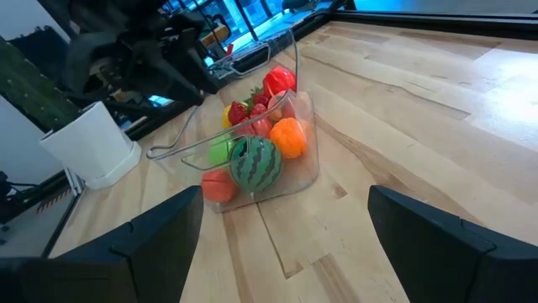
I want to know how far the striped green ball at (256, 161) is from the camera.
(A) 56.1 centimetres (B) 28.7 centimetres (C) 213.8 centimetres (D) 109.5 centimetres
(B) 28.7 centimetres
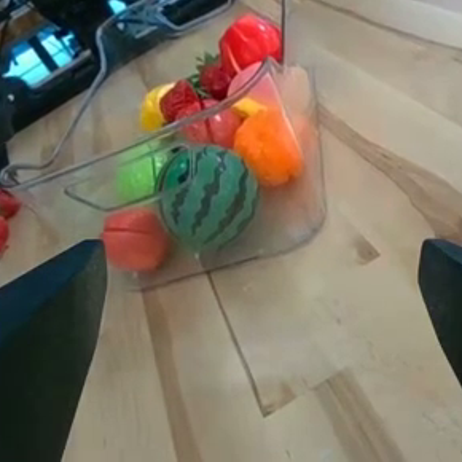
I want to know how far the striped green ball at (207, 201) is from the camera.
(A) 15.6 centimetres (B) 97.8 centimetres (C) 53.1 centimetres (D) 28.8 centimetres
(D) 28.8 centimetres
